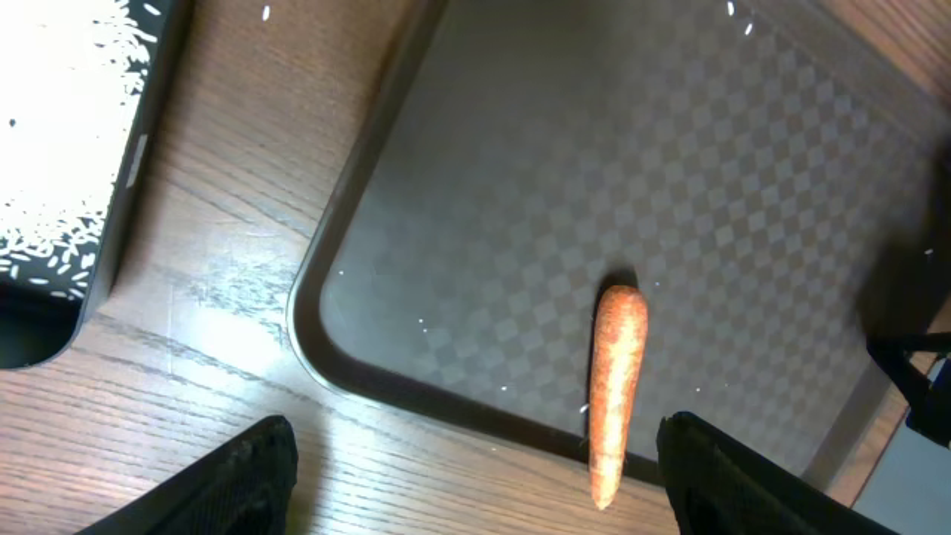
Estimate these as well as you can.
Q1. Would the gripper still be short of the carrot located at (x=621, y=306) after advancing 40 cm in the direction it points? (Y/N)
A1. N

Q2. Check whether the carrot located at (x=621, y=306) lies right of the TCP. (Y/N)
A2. Y

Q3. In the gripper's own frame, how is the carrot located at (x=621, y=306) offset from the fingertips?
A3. right 8.3 cm, down 7.1 cm, forward 17.0 cm

